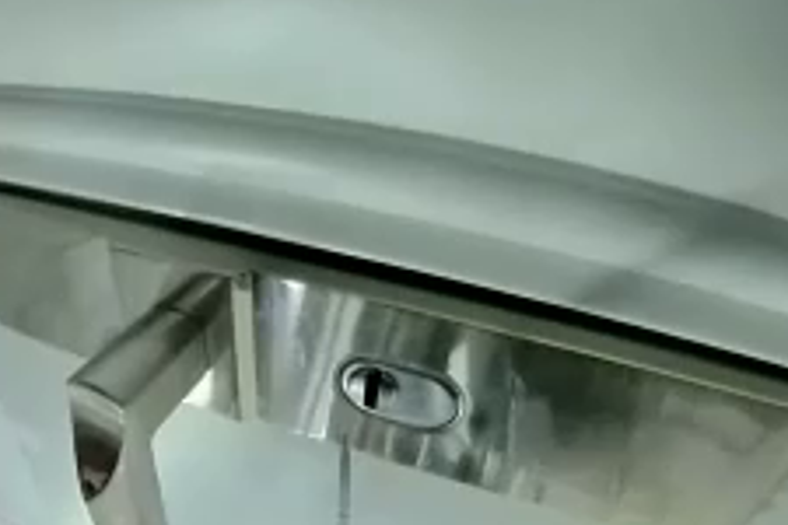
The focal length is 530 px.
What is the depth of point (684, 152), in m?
0.072
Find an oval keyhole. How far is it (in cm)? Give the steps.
Position in the image: (418, 397)
Opposite edges: (337, 379), (459, 409)
Span in pixels = √((459 - 337)² + (409 - 379)²) = 126 px
Real span ≈ 3.8 cm
Distance = focal length × real span / span in pixels = 530 × 3.8 / 126 = 16.0 cm
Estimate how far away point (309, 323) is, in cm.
15.4
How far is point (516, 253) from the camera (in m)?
0.100
